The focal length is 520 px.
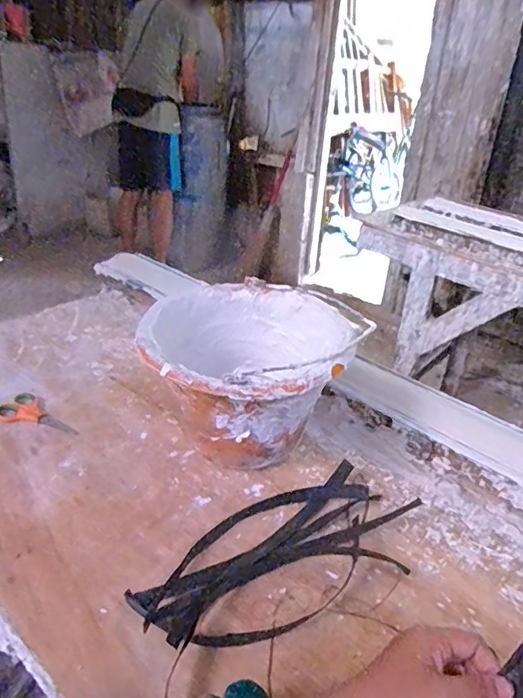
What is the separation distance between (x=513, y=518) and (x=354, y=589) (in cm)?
22.7

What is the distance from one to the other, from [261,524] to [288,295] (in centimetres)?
30.1

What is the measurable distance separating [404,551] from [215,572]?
20.6 centimetres

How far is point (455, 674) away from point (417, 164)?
2384 millimetres

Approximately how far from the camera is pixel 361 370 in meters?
0.763

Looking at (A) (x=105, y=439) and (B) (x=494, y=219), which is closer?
(A) (x=105, y=439)

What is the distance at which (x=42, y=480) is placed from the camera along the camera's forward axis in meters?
0.611

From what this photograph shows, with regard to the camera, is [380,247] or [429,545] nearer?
[429,545]

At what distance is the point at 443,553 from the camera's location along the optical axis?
22.16 inches

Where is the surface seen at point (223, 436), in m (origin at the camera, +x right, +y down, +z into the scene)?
(-0.044, 0.102, 0.602)

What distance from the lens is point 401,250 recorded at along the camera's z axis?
1.564 meters

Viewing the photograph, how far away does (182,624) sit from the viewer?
45.5 centimetres

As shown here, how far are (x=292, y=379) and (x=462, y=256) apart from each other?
109.8 cm

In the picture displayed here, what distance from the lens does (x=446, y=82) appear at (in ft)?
7.149

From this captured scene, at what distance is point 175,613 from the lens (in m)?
0.469

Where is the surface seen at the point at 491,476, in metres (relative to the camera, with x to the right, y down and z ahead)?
(0.275, 0.153, 0.621)

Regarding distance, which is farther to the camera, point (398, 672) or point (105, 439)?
point (105, 439)

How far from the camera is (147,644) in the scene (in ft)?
1.457

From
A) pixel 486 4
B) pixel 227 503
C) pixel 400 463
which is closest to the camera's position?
pixel 227 503

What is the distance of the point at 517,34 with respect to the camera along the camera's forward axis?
181.8 centimetres

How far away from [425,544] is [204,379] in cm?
30.5

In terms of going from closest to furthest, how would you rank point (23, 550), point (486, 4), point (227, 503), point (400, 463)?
point (23, 550)
point (227, 503)
point (400, 463)
point (486, 4)

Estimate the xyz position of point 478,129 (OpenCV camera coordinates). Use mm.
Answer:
(824, -831, 2011)
